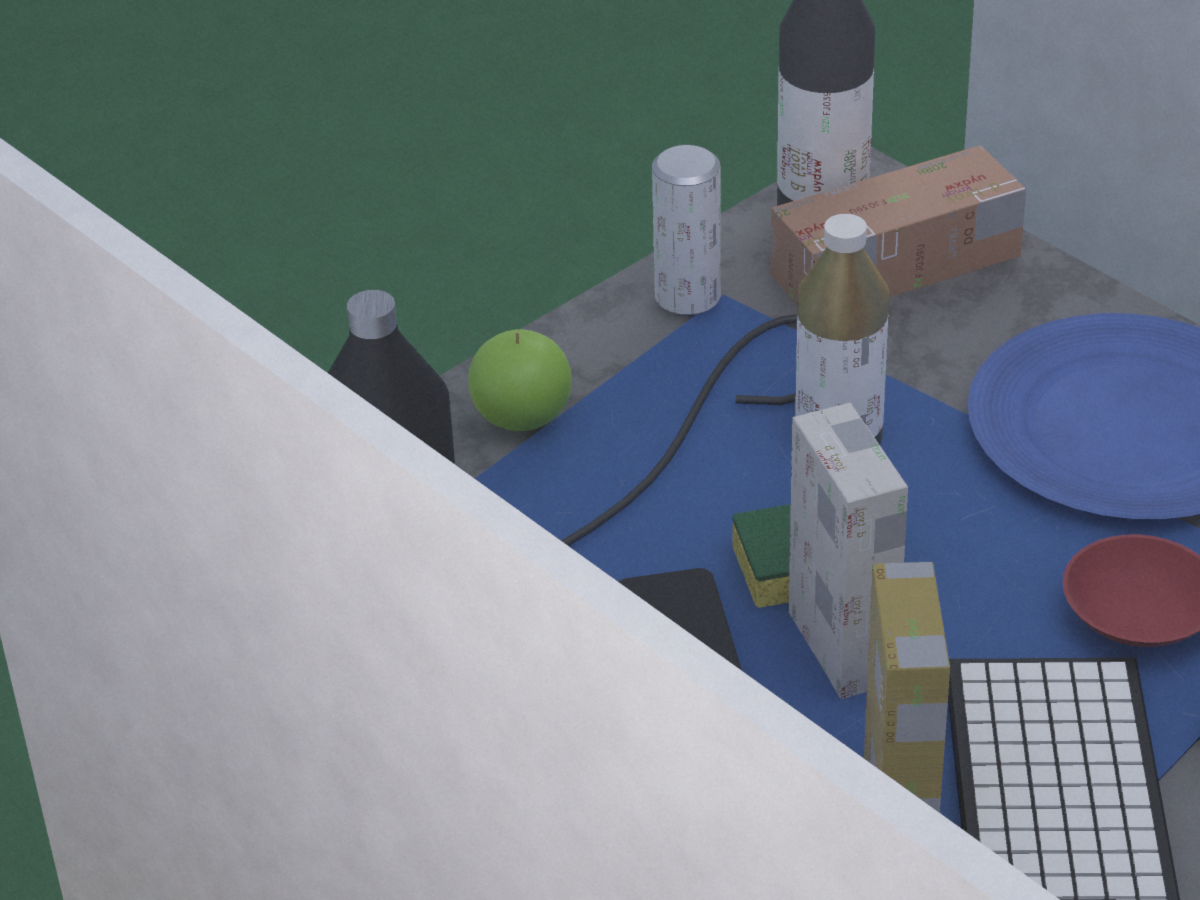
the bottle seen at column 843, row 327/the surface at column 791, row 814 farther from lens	bottle seen at column 843, row 327
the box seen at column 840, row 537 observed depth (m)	1.8
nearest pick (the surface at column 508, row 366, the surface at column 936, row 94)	surface at column 508, row 366
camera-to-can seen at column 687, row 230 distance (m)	2.1
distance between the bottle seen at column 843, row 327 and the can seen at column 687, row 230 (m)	0.2
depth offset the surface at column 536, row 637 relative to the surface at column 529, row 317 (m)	-2.2
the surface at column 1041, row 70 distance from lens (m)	2.4
